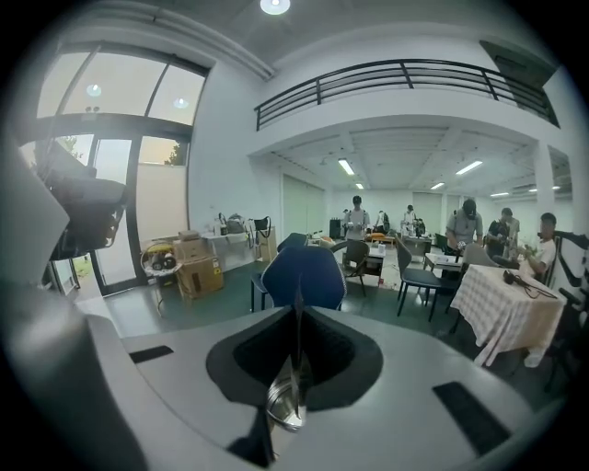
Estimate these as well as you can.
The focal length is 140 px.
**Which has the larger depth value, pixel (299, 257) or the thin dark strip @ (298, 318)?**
pixel (299, 257)

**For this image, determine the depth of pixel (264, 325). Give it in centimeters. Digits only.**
7.6

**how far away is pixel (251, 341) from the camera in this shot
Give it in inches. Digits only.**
2.4

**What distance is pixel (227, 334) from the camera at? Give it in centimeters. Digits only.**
6.2

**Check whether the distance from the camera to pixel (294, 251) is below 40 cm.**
No

